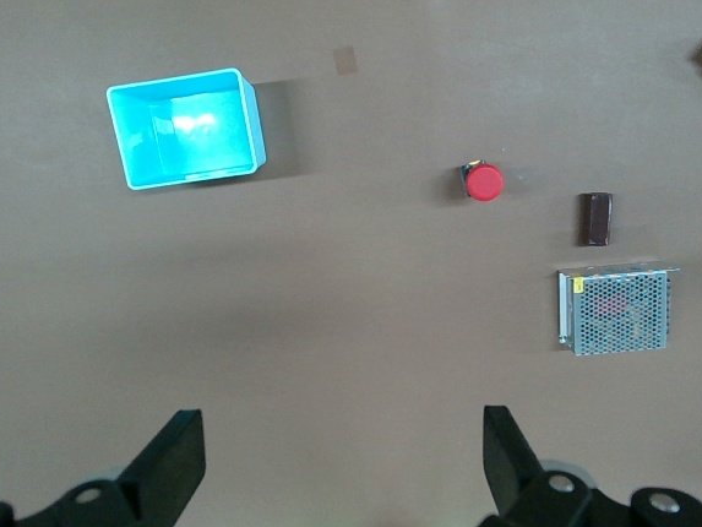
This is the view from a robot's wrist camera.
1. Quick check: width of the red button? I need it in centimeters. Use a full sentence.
The real width of the red button is roughly 4.0 centimetres.
